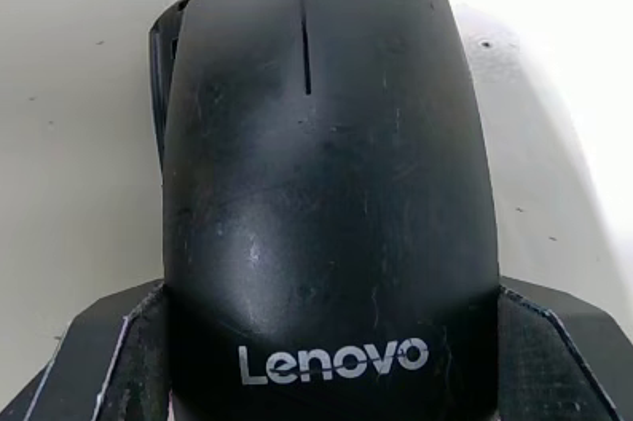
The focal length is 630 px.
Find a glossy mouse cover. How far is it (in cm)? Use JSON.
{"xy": [334, 254], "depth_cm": 8.4}
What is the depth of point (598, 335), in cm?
6.9
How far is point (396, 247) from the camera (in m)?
0.09
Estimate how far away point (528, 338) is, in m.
0.08
